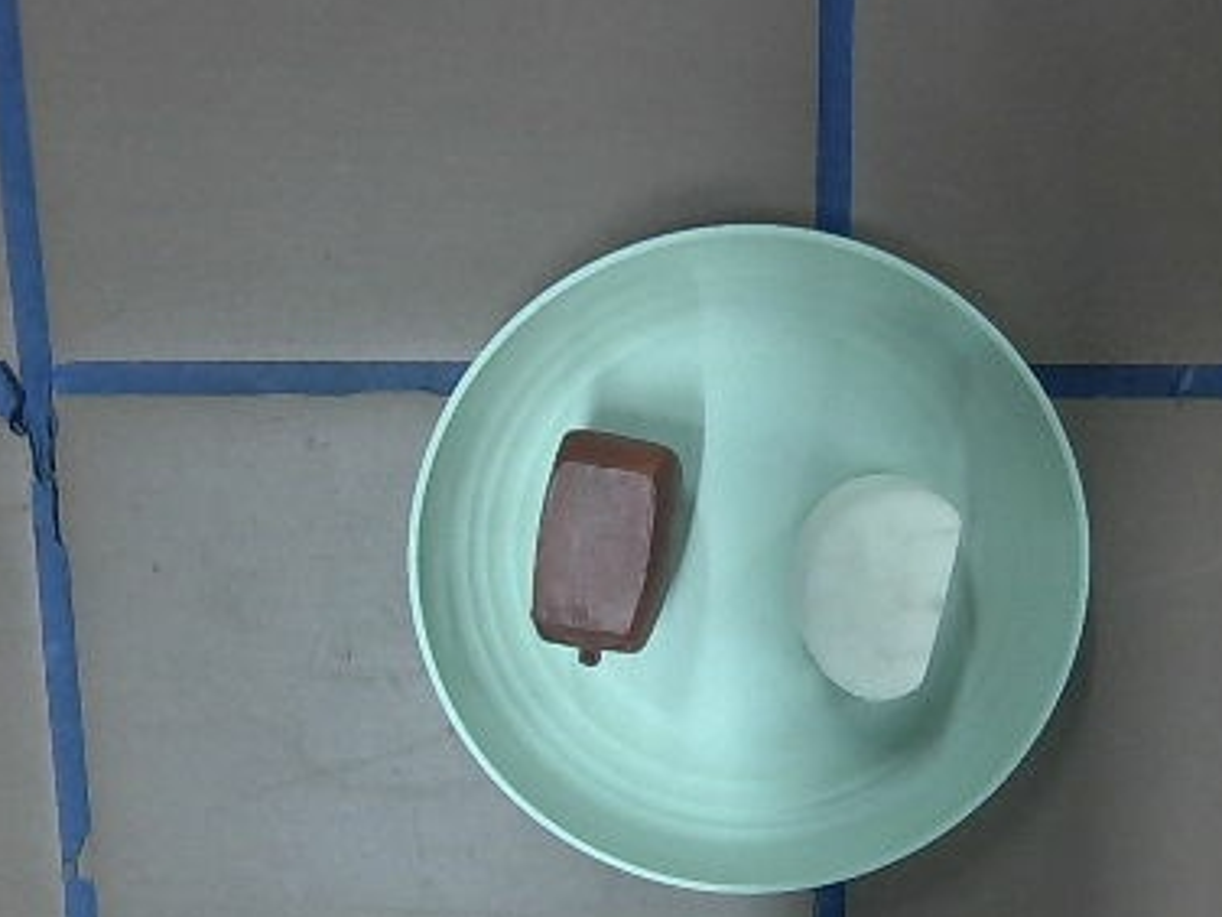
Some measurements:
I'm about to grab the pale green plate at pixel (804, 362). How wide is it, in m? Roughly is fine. 0.20 metres
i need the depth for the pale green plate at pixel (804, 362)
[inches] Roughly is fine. 18 inches
